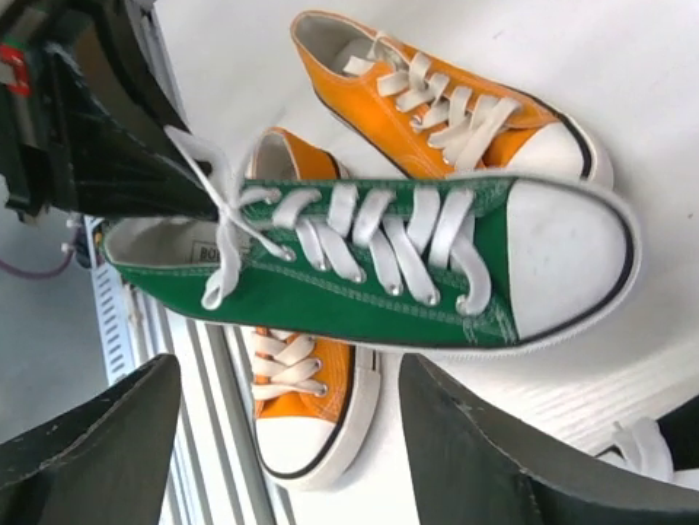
From the hand's current position, the green shoe at (391, 264) is to the right.
Along the gripper's pointing direction, the green shoe at (391, 264) lies ahead of the fingertips by 9.4 centimetres.
